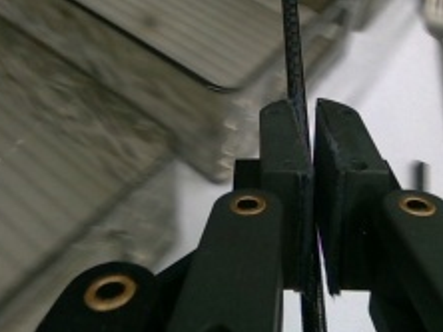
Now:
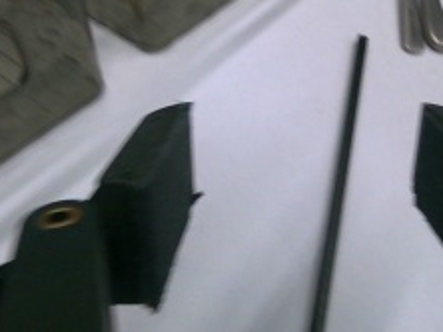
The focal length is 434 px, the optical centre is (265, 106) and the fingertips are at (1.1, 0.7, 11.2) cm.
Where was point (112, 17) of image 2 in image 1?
[189, 155]
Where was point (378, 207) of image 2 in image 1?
out of view
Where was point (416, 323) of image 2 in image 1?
out of view
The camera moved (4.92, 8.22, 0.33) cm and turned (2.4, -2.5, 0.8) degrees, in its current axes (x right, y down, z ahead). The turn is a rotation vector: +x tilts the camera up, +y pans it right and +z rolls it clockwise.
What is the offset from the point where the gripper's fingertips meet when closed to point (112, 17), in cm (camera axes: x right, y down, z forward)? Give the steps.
In image 1: (189, 155)
Lens distortion: small
Without the rotation = (189, 155) rotated by (-2.4, 2.5, -0.8) degrees = (209, 174)
Shift in y = 174 - 17 = 157 px
Pixels from centre = 174 - 106 = 68 px
Depth = (focal length * move down - pixels from centre * move ahead) / shift = (434 * 8.22 - 68 * 0.33) / 157 = (3567.48 - 22.44) / 157 = 3545.04 / 157 = 22.6 cm
Right of the camera = (x - centre x) * depth / focal length = (112 - 265) * 22.6 / 434 = -8.0 cm
Down from the camera = (y - centre y) * depth / focal length = (17 - 106) * 22.6 / 434 = -4.6 cm
From the fingertips = (right, down, depth) - fingertips = (-8.0, -4.6, 22.6) - (1.1, 0.7, 11.2) = (-9.1, -5.3, 11.4) cm
Is that point where the fingertips would close? no
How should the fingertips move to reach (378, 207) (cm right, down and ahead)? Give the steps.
In image 1: out of view, so can't triangulate
Depth: about 18.1 cm
Right of the camera = (x - centre x) * depth / focal length = (378 - 265) * 18.1 / 434 = 4.7 cm
Down from the camera = (y - centre y) * depth / focal length = (207 - 106) * 18.1 / 434 = 4.2 cm
From the fingertips = (right, down, depth) - fingertips = (4.7, 4.2, 18.1) - (1.1, 0.7, 11.2) = (3.6, 3.5, 6.9) cm
Is that point where the fingertips would close? no
